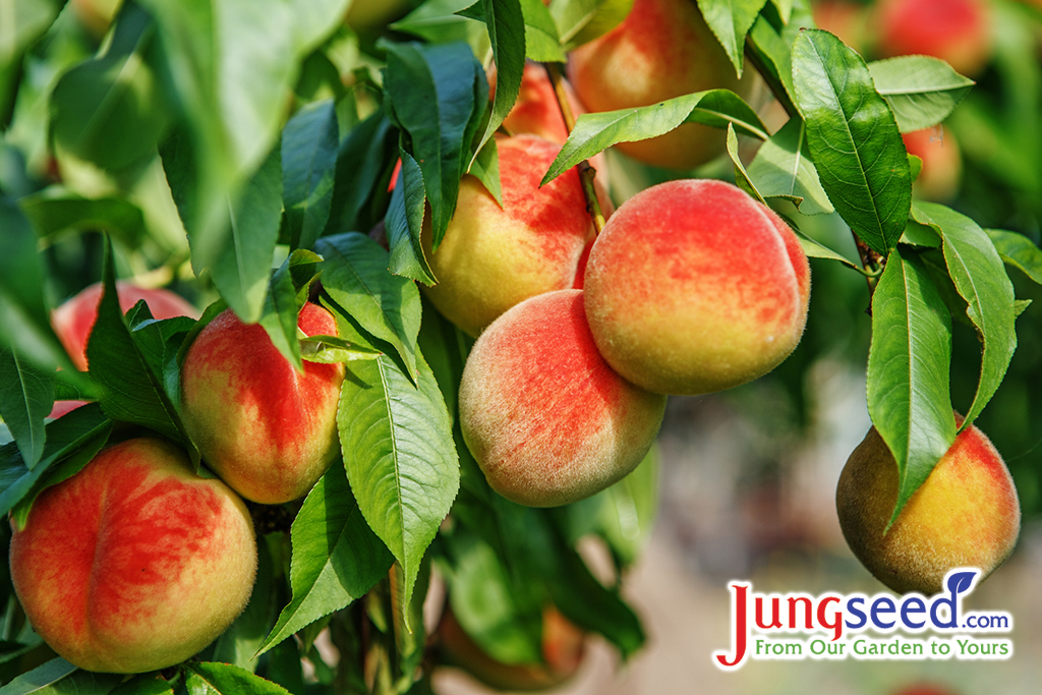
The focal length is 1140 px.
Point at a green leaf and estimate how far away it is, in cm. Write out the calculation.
Pixel: (910, 372)
Opposite edges: (895, 518), (900, 247)
Span in the image = sqrt((900 - 895)**2 + (518 - 247)**2) = 271 px
Actual span ~ 8.5 cm
Depth = focal length * actual span / span in the image = 1140 * 8.5 / 271 = 35.8 cm
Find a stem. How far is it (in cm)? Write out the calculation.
Pixel: (582, 165)
Opposite edges: (552, 62), (599, 233)
Span in the image = sqrt((599 - 552)**2 + (233 - 62)**2) = 177 px
Actual span ~ 6.4 cm
Depth = focal length * actual span / span in the image = 1140 * 6.4 / 177 = 41.2 cm
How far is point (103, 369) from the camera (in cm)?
36.0
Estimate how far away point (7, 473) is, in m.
0.367
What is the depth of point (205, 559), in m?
0.362
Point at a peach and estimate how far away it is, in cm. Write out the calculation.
Pixel: (133, 560)
Opposite edges: (23, 605), (246, 512)
Span in the image = sqrt((246 - 23)**2 + (605 - 512)**2) = 242 px
Actual span ~ 7.7 cm
Depth = focal length * actual span / span in the image = 1140 * 7.7 / 242 = 36.3 cm
